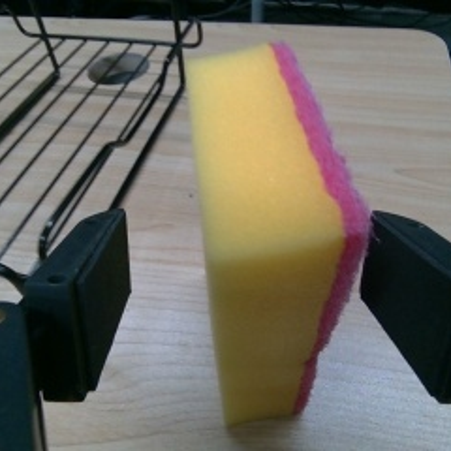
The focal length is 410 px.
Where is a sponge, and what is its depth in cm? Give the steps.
Location: (284, 211)
Edges: (202, 238), (369, 222)
Apparent size = sqrt((369 - 202)^2 + (238 - 222)^2) = 168 px
Actual size: about 2.9 cm
Distance = focal length * actual size / apparent size = 410 * 2.9 / 168 = 7.1 cm
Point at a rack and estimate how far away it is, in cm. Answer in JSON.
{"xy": [91, 89], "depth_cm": 31.0}
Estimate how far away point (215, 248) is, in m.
0.072
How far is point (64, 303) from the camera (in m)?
0.068
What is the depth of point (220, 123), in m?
0.091
